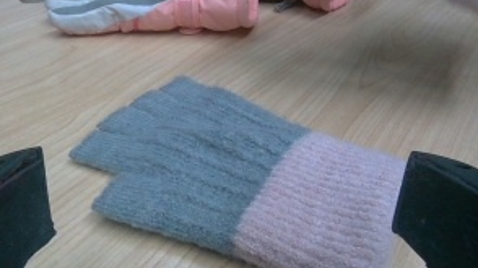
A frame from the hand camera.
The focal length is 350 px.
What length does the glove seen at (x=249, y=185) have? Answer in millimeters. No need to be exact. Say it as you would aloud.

one hundred fifty-two millimetres

